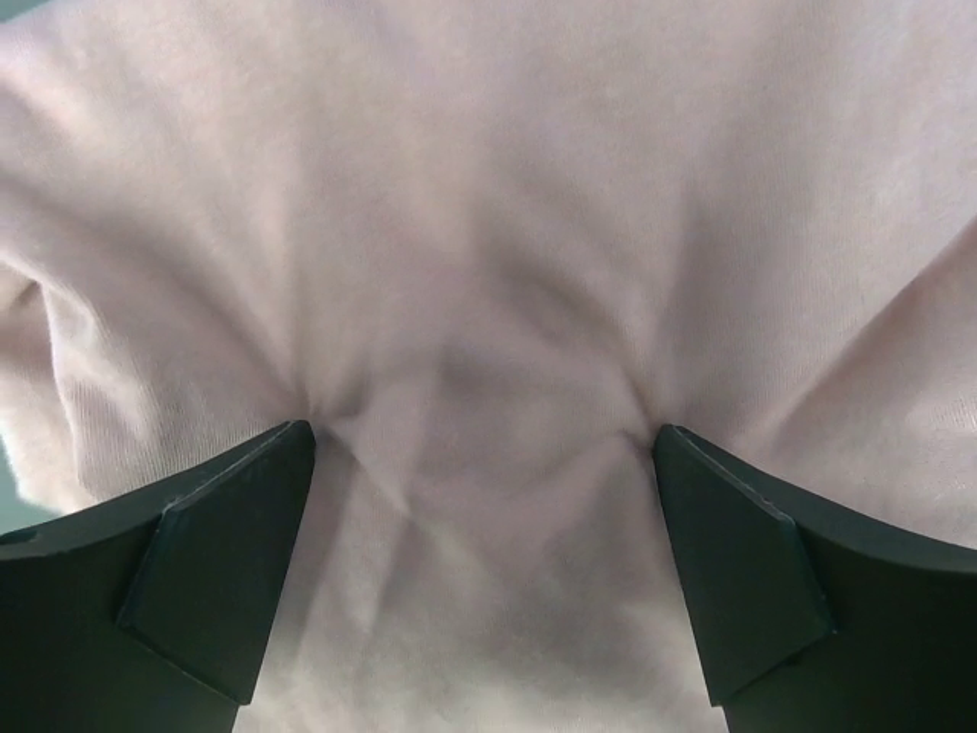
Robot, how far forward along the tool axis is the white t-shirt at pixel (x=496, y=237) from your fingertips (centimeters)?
Approx. 3.5 centimeters.
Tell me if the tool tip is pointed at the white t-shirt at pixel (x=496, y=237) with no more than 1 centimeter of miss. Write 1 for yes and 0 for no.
0
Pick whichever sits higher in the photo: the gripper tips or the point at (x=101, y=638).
The gripper tips.
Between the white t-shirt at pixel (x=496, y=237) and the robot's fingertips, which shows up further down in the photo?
The robot's fingertips.
